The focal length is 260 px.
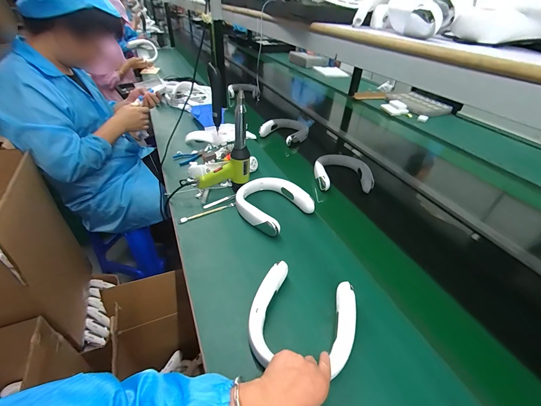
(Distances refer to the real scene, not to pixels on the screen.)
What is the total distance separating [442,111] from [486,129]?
26.5 centimetres

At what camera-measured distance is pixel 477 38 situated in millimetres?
419

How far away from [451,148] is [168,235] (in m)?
1.70

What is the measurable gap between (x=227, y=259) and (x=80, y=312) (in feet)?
2.37

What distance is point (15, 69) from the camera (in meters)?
0.71

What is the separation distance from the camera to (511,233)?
1.46m

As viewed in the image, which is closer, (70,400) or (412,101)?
(70,400)

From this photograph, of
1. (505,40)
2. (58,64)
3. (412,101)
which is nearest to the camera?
(505,40)

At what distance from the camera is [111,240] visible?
141.9cm

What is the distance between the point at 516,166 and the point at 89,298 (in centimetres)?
209.6

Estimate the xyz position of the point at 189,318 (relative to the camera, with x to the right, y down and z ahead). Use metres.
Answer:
(-0.285, 0.404, 0.900)

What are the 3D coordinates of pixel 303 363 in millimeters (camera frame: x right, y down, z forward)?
(46, 222, 357)

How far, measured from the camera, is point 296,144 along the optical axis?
1150mm

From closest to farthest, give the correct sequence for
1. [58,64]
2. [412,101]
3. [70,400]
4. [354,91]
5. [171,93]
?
[70,400]
[58,64]
[171,93]
[412,101]
[354,91]

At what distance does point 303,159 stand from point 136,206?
710 millimetres

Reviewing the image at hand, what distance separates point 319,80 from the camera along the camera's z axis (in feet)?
7.72

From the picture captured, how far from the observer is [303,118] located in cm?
215.4

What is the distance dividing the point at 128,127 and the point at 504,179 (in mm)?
1871

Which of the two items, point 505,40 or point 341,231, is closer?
point 505,40

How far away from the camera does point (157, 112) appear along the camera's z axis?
126.2 centimetres

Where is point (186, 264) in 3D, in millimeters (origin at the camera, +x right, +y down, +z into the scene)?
(-202, 146, 614)

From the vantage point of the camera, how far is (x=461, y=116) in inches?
59.87

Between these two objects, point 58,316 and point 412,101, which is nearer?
point 58,316
